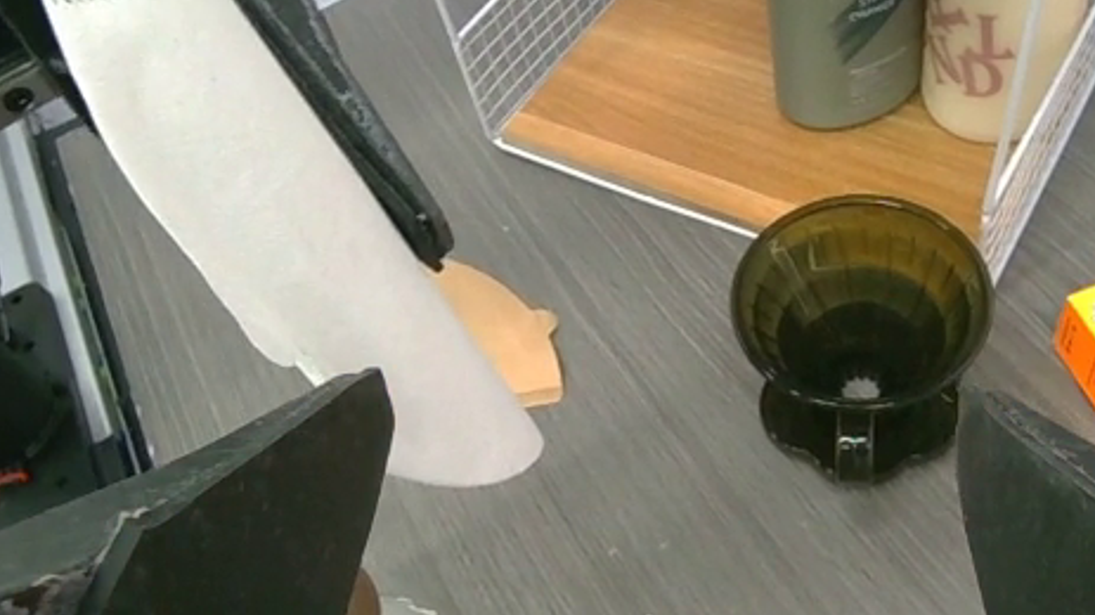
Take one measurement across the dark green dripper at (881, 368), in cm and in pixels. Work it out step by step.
Physical span ≈ 12.0 cm
Edges: (831, 199), (910, 464)
Span in pixels = √((910 − 831)² + (464 − 199)²) = 277 px
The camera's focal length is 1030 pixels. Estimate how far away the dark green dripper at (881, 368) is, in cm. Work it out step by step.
Depth = focal length × physical span / span in pixels = 1030 × 12.0 / 277 = 44.6 cm
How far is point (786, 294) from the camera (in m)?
0.46
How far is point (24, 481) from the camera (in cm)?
50.6
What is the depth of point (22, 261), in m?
0.62
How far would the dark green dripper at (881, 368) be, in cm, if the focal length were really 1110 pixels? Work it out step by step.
Depth = focal length × physical span / span in pixels = 1110 × 12.0 / 277 = 48.1 cm
